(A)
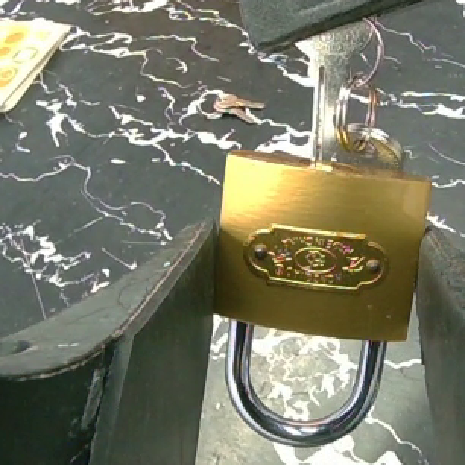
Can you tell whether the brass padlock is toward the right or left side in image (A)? right
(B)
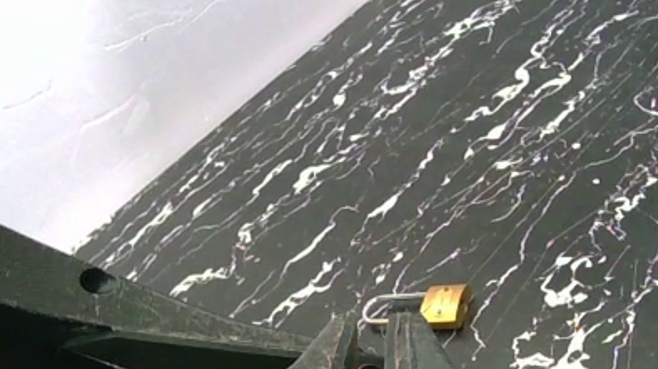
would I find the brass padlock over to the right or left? right
